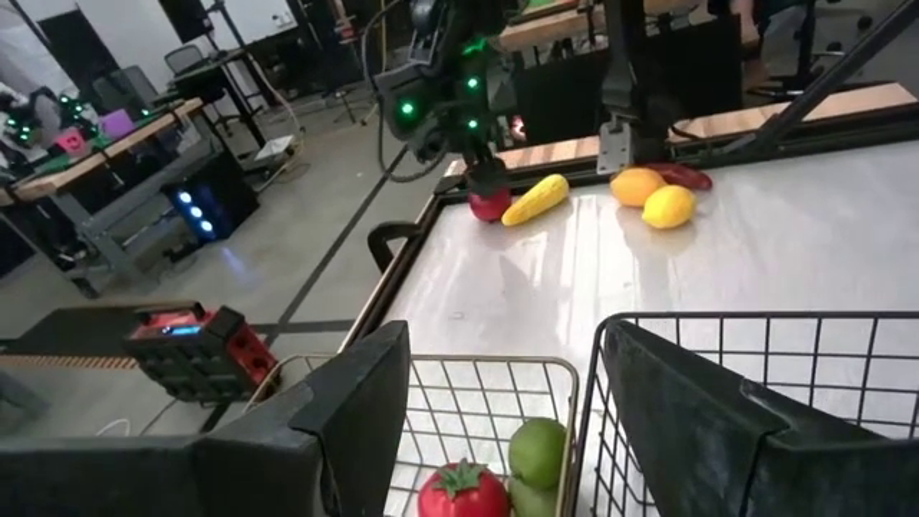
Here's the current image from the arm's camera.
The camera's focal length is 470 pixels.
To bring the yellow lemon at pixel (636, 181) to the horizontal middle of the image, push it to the left.
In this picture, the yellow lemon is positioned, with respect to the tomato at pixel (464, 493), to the right.
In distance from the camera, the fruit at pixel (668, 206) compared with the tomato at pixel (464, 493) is farther.
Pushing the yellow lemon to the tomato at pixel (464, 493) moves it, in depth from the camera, closer
